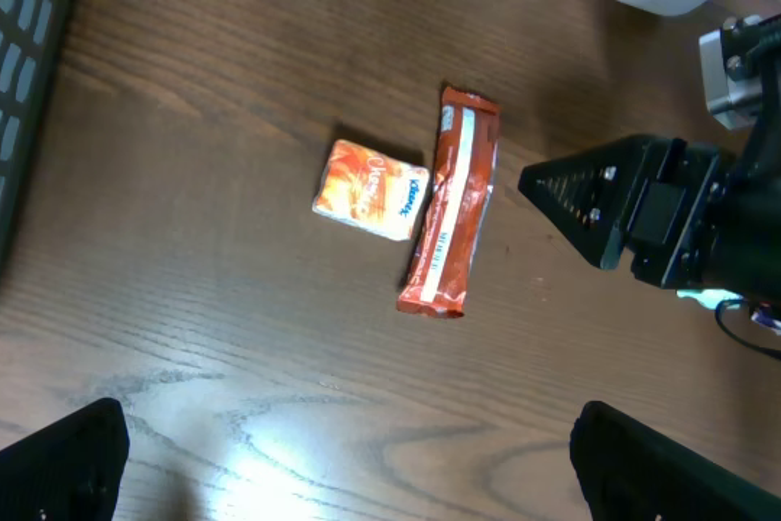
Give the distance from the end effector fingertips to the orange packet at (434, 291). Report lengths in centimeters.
26.2
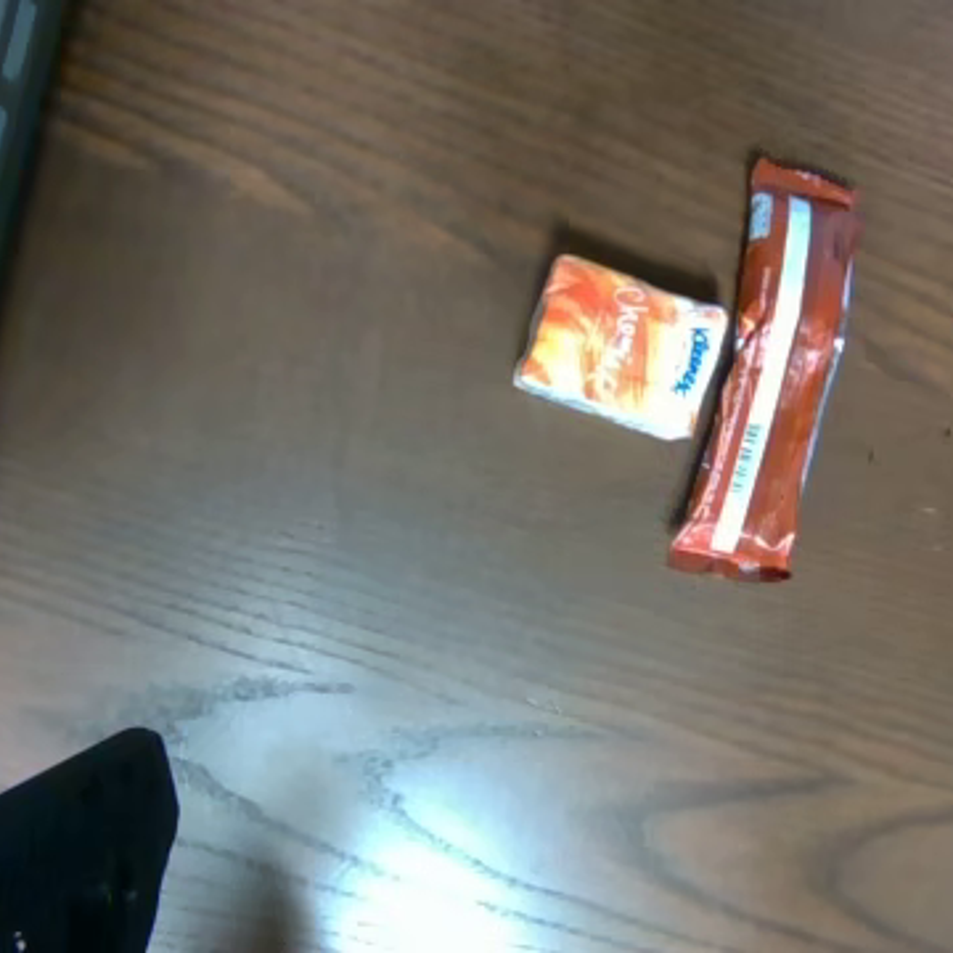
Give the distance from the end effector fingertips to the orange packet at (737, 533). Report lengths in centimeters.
26.2
